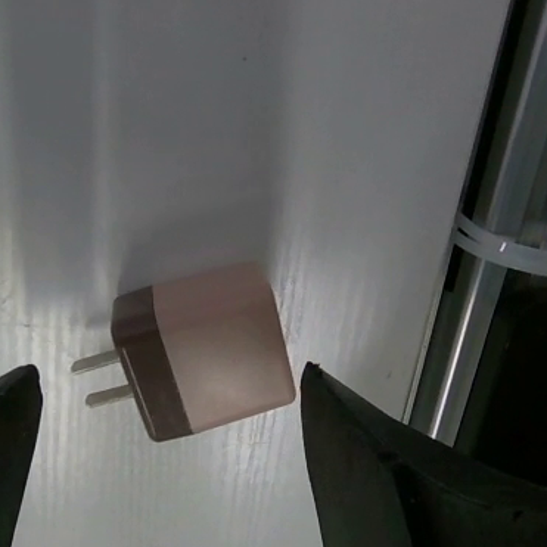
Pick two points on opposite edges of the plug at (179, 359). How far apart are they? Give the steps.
True size ≈ 4.4 cm
Opposite edges: (161, 284), (198, 433)
Size in the image = √((198 - 161)² + (433 - 284)²) = 154 px
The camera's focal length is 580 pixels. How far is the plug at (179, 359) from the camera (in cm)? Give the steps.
Distance from the camera = focal length · true size / size in the image = 580 · 4.4 / 154 = 16.6 cm
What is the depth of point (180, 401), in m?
0.163
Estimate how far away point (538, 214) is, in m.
0.170
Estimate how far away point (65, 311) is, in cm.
17.8
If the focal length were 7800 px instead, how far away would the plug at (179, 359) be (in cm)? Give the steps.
Distance from the camera = focal length · true size / size in the image = 7800 · 4.4 / 154 = 222.9 cm
